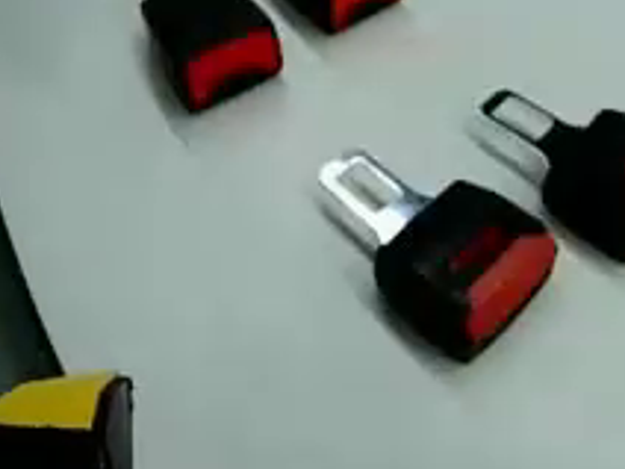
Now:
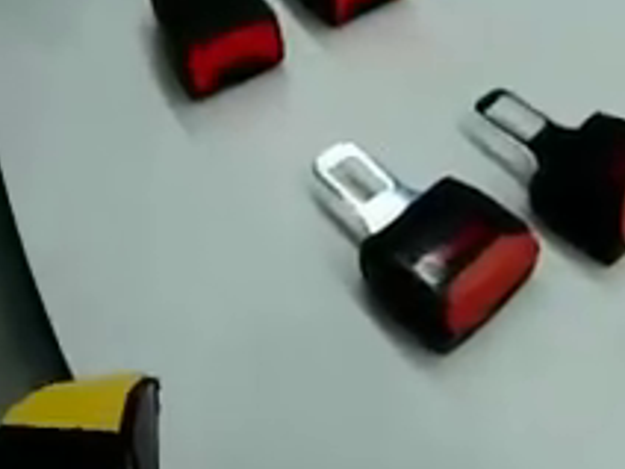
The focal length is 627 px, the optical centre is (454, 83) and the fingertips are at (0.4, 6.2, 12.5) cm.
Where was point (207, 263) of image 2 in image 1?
[214, 279]
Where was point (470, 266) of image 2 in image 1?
[488, 271]
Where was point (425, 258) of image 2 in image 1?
[442, 265]
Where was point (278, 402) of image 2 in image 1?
[295, 416]
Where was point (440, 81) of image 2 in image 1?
[441, 83]
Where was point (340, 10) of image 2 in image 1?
[337, 17]
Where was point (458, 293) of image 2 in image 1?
[477, 299]
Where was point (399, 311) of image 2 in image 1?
[416, 320]
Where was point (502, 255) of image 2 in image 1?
[520, 258]
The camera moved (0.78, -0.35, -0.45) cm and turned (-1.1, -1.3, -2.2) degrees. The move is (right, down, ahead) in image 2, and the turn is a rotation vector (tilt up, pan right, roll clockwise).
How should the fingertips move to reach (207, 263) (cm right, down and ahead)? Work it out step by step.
Same point in image 1: (214, 279)
Lens distortion: large, but it has little effect on this depth
With the camera's turn undone = (214, 279) rotated by (1.1, 1.3, 2.2) degrees = (224, 255)
Shift in x = 224 - 207 = 17 px
Pixels from centre = 224 - 454 = -230 px
Depth = (focal length · move right - pixels from centre · move ahead) / shift = (627 · 0.78 - (-230) · (-0.45)) / 17 = (489.06 - 103.5) / 17 = 385.56 / 17 = 22.7 cm
Right of the camera ≈ -9.7 cm
Down from the camera ≈ 7.1 cm
From the fingertips = (right, down, depth) - fingertips = (-9.7, 7.1, 22.7) - (0.4, 6.2, 12.5) = (-10.1, 0.9, 10.2) cm
Is that point where the fingertips would close? no
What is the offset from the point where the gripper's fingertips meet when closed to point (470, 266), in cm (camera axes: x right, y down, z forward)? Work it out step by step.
Same point in image 1: (488, 271)
Lens distortion: small
With the camera's turn undone = (488, 271) rotated by (1.1, 1.3, 2.2) degrees = (495, 260)
Shift in x = 495 - 470 = 25 px
Pixels from centre = 495 - 454 = 41 px
Depth = (focal length · move right - pixels from centre · move ahead) / shift = (627 · 0.78 - 41 · (-0.45)) / 25 = (489.06 - (-18.45)) / 25 = 507.51 / 25 = 20.3 cm
Right of the camera ≈ 0.5 cm
Down from the camera ≈ 6.1 cm
From the fingertips = (right, down, depth) - fingertips = (0.5, 6.1, 20.3) - (0.4, 6.2, 12.5) = (0.1, -0.1, 7.8) cm
Is that point where the fingertips would close? no
